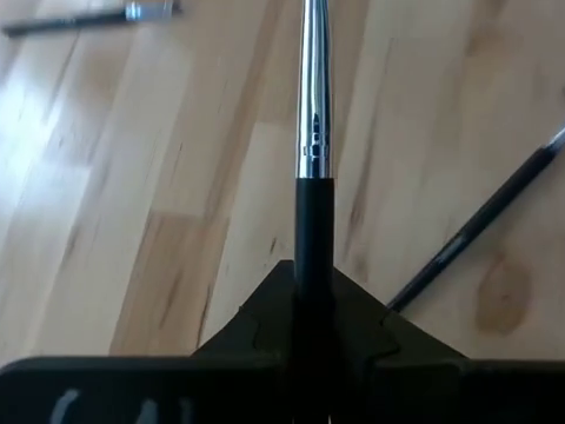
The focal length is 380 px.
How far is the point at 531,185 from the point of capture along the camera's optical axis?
0.14 metres

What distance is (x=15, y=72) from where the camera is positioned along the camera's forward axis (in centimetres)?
24.3

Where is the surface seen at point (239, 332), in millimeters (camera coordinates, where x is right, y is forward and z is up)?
(-7, 65, -21)

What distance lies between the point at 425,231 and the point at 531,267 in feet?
0.12

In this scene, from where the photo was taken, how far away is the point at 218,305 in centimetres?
16.3

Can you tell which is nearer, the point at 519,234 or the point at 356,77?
the point at 519,234

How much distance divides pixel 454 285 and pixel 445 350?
0.283ft

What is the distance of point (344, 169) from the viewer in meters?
0.16

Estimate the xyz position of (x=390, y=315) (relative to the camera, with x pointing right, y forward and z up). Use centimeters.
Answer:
(2.1, 7.4, -2.0)

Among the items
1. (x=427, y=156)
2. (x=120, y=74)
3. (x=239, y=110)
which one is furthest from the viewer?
(x=120, y=74)

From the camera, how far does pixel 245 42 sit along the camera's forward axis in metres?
0.20

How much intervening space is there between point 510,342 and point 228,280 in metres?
0.11

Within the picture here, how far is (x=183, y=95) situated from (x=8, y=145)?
12.0cm

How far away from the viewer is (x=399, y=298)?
0.466 feet

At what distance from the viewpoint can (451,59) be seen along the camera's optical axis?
0.536 ft

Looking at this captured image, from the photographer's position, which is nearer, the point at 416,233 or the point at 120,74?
the point at 416,233

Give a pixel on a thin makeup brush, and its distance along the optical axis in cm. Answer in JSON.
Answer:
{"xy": [312, 140], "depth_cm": 8.1}

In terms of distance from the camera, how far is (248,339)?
0.203 feet
